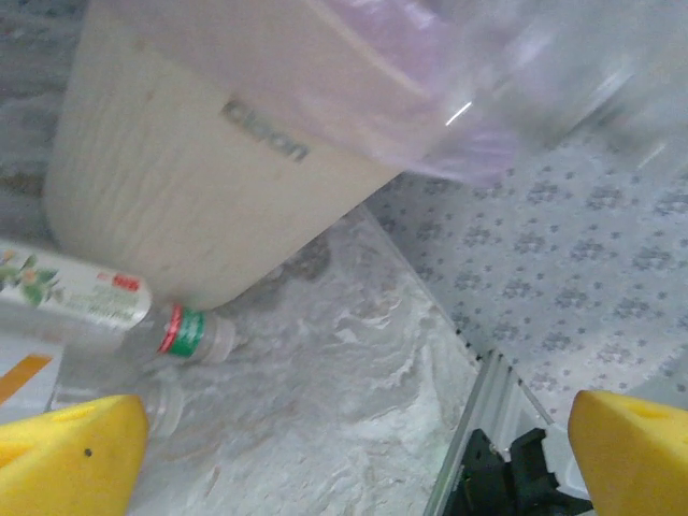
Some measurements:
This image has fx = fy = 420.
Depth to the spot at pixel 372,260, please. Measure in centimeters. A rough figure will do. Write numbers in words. sixty-six centimetres
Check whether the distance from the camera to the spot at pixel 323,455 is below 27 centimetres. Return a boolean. false
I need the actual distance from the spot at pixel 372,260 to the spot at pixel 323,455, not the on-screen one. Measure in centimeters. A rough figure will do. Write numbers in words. thirty-two centimetres
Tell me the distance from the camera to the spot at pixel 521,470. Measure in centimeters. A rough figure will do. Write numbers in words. forty-six centimetres
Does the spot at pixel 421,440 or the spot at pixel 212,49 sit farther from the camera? the spot at pixel 421,440
